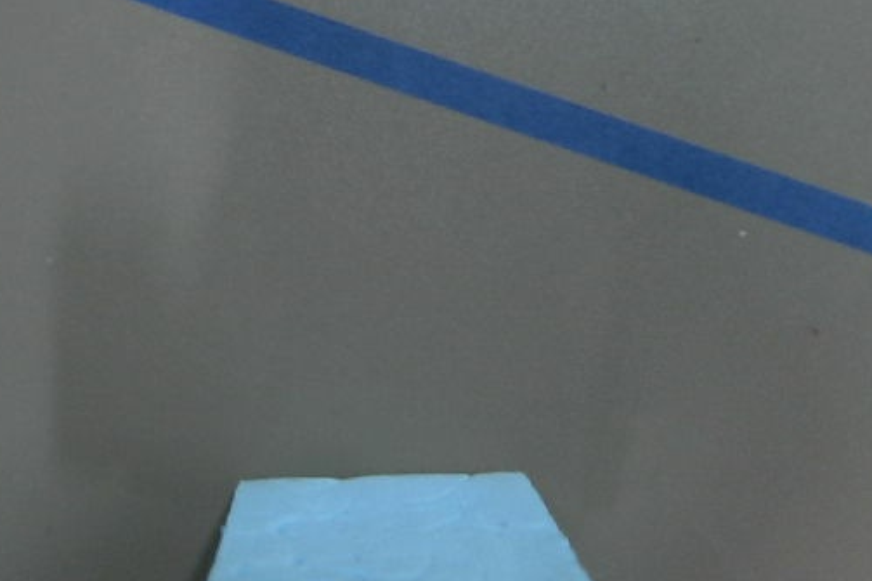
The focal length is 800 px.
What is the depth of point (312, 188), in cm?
17.2
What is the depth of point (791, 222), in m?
0.173
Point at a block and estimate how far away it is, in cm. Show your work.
Pixel: (375, 540)
Endpoints: (222, 541), (566, 541)
Size in the image = 566 − 222 = 344 px
Physical size ≈ 6.1 cm
Depth = focal length × physical size / size in the image = 800 × 6.1 / 344 = 14.2 cm
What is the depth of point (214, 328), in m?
0.172
